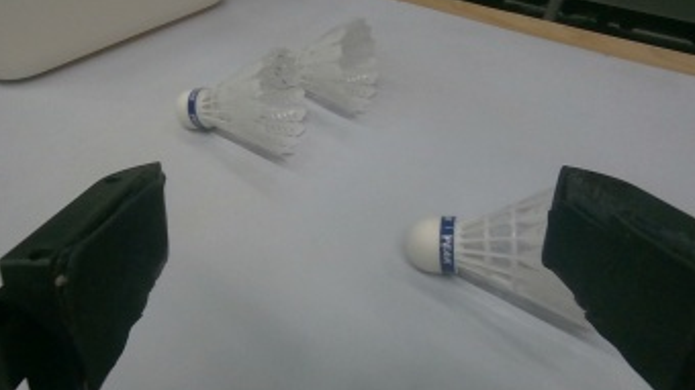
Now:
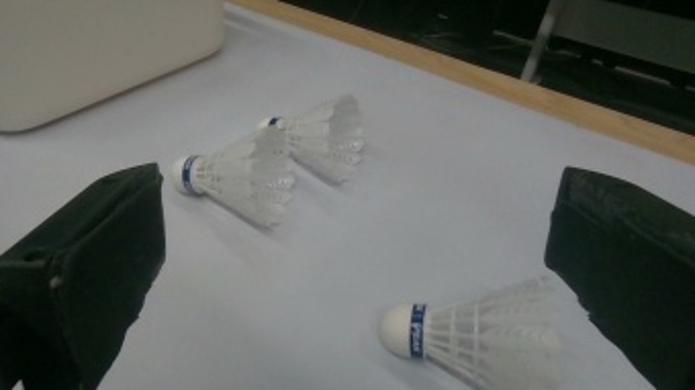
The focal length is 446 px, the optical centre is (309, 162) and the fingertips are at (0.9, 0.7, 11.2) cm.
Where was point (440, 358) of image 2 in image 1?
[473, 268]
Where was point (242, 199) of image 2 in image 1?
[252, 131]
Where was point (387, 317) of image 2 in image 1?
[413, 233]
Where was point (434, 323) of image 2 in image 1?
[466, 232]
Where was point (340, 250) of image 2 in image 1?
[358, 176]
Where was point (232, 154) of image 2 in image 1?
[238, 85]
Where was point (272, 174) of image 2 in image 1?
[282, 106]
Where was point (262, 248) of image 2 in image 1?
[276, 177]
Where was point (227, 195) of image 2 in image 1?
[236, 127]
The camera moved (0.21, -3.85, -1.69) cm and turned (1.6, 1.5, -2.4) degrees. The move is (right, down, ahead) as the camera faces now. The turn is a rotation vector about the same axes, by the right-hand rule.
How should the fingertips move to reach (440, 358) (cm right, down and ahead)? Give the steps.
Same point in image 1: (473, 268)
Lens distortion: small
With the camera's turn undone = (473, 268) rotated by (-1.6, -1.5, 2.4) degrees = (456, 287)
Shift in y = 287 - 358 = -71 px
Pixels from centre = 287 - 162 = 125 px
Depth = (focal length * move down - pixels from centre * move ahead) / shift = (446 * (-3.85) - 125 * (-1.69)) / (-71) = (-1717.1 - (-211.25)) / (-71) = -1505.85 / (-71) = 21.2 cm
Right of the camera = (x - centre x) * depth / focal length = (440 - 309) * 21.2 / 446 = 6.2 cm
Down from the camera = (y - centre y) * depth / focal length = (358 - 162) * 21.2 / 446 = 9.3 cm
Offset = (right, down, depth) - fingertips = (6.2, 9.3, 21.2) - (0.9, 0.7, 11.2) = (5.3, 8.6, 10.0) cm
If I closed now, would that point be between the fingertips? no
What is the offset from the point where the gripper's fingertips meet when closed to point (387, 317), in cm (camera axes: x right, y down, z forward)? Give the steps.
Same point in image 1: (413, 233)
Lens distortion: small
With the camera's turn undone = (413, 233) rotated by (-1.6, -1.5, 2.4) degrees = (398, 249)
Shift in y = 249 - 317 = -68 px
Pixels from centre = 249 - 162 = 87 px
Depth = (focal length * move down - pixels from centre * move ahead) / shift = (446 * (-3.85) - 87 * (-1.69)) / (-68) = (-1717.1 - (-147.03)) / (-68) = -1570.07 / (-68) = 23.1 cm
Right of the camera = (x - centre x) * depth / focal length = (387 - 309) * 23.1 / 446 = 4.0 cm
Down from the camera = (y - centre y) * depth / focal length = (317 - 162) * 23.1 / 446 = 8.0 cm
Offset = (right, down, depth) - fingertips = (4.0, 8.0, 23.1) - (0.9, 0.7, 11.2) = (3.1, 7.3, 11.9) cm
If I closed now, would that point be between the fingertips? no
